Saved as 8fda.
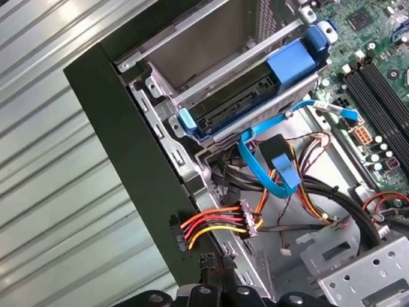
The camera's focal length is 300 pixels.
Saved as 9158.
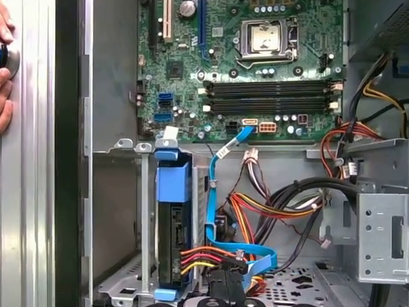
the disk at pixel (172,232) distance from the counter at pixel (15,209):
0.309 m.
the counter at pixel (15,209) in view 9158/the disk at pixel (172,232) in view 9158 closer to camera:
The disk.
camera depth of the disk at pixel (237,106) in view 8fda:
0.217 m.
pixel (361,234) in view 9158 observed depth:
0.201 m.
